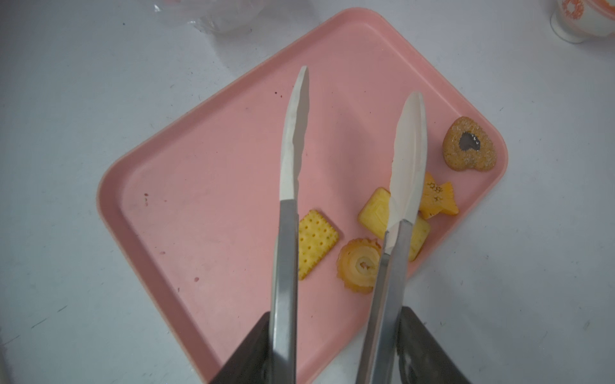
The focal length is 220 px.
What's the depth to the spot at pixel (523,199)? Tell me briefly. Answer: The estimated depth of the spot at pixel (523,199) from the camera is 210 millimeters.
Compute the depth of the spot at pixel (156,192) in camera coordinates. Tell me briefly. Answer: Along the camera's viewing axis, the spot at pixel (156,192) is 187 millimeters out.
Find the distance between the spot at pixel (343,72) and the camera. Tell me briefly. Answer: The range from the camera to the spot at pixel (343,72) is 232 millimeters.
